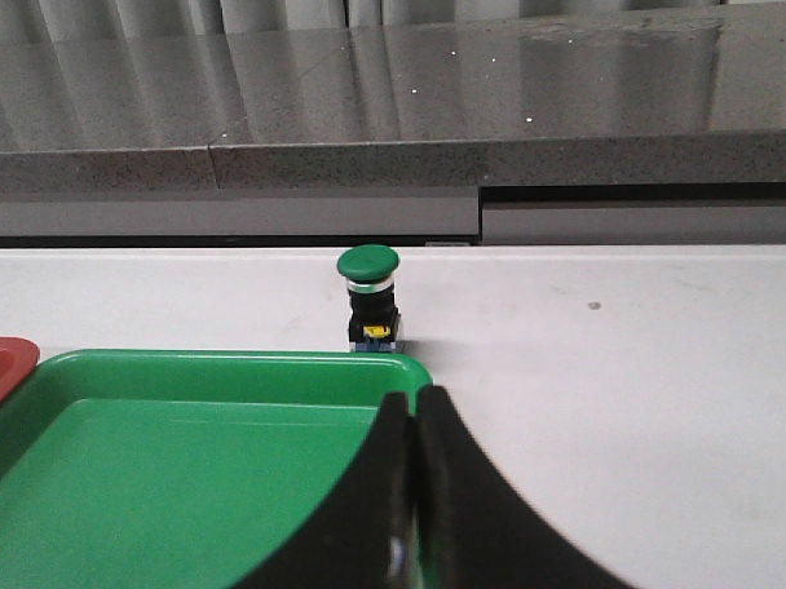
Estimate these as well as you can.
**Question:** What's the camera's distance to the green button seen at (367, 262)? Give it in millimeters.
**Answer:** 383 mm

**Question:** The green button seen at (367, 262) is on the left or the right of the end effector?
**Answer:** left

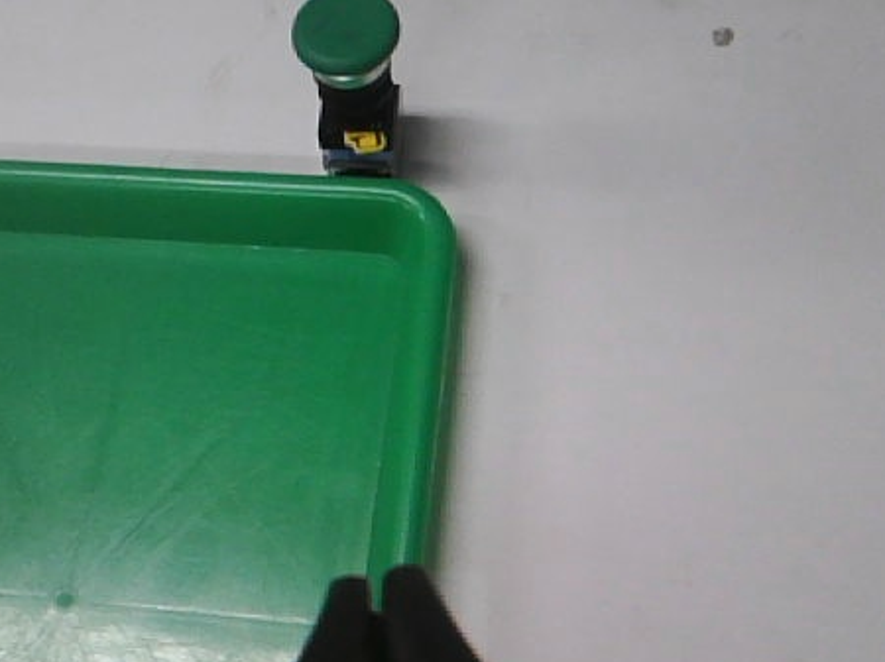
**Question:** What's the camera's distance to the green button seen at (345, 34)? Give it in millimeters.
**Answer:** 340 mm

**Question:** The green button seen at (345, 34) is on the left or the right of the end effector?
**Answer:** left

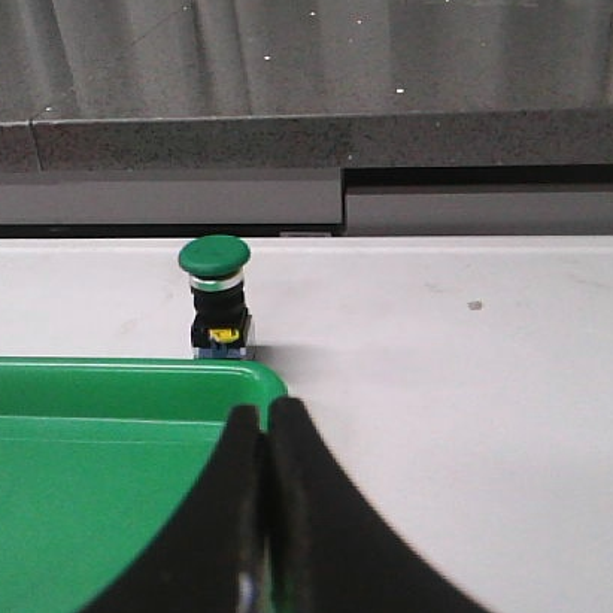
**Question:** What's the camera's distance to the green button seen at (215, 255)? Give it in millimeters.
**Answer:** 384 mm

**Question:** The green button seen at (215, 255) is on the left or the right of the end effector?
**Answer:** left

